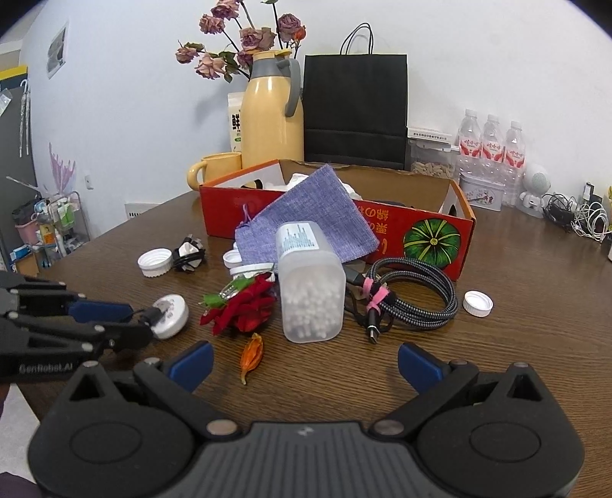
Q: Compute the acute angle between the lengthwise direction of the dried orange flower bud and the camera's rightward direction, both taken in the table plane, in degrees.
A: 72
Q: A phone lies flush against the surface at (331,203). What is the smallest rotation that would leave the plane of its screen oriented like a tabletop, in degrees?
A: 89
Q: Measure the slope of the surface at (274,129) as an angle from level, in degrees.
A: 90
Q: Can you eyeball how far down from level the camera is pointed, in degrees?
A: 26
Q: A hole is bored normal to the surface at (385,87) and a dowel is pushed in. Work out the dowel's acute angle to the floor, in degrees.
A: 0
